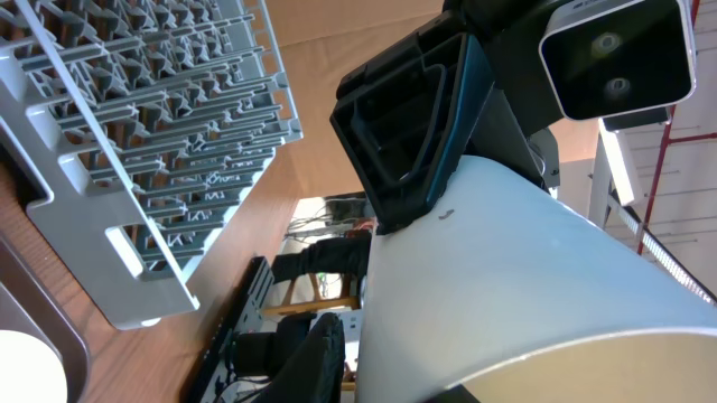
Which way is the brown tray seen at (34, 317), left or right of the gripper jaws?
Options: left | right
left
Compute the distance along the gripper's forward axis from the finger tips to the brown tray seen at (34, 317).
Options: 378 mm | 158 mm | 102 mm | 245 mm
158 mm
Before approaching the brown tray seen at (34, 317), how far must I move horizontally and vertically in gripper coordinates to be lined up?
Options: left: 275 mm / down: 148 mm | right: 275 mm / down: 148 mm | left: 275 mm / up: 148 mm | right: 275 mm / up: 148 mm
left: 275 mm / down: 148 mm
